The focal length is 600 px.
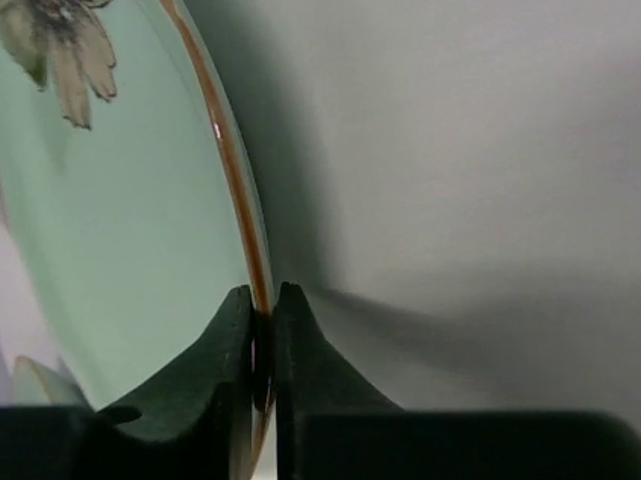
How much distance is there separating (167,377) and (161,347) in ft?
0.422

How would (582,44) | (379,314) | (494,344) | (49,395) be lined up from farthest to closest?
(49,395), (379,314), (494,344), (582,44)

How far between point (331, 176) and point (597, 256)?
0.195 ft

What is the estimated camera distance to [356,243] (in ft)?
0.448

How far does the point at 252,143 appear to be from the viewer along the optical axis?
153 mm

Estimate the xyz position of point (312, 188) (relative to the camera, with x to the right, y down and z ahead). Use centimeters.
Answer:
(-0.2, -1.2, 14.1)

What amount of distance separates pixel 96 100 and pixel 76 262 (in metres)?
0.083

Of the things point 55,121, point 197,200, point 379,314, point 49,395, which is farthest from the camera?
point 49,395

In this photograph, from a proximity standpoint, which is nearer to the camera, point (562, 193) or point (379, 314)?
point (562, 193)

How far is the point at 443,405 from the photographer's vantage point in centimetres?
13.2

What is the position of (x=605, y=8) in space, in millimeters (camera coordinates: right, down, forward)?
(41, -33, 87)

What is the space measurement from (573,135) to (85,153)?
170 millimetres

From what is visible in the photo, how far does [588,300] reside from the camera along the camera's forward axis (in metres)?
0.102

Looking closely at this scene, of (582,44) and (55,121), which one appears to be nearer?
(582,44)

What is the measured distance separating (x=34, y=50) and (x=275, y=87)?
11.8 centimetres

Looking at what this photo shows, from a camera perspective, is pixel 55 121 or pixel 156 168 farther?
pixel 55 121

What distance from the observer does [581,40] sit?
90mm

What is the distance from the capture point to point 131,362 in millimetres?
234

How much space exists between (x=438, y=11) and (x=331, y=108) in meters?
0.033

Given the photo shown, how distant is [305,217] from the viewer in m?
0.147

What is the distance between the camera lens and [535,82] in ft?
0.319

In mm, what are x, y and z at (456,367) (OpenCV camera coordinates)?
(28, 26, 126)

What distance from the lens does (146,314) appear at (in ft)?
0.705
